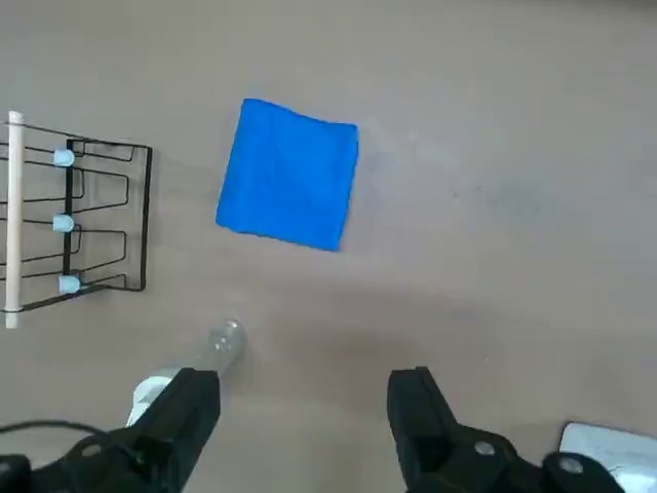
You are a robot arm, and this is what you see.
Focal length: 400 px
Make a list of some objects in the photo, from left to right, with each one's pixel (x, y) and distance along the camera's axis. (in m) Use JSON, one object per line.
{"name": "white plastic object", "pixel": [13, 209], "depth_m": 0.443}
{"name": "white plastic object", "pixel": [64, 223], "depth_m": 0.457}
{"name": "white plastic object", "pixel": [67, 283], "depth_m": 0.436}
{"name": "black wire rack", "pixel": [130, 154], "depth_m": 0.605}
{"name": "white plastic object", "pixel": [225, 343], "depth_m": 0.569}
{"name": "blue cloth", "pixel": [288, 177], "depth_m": 0.578}
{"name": "white plastic object", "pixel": [631, 459], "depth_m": 0.512}

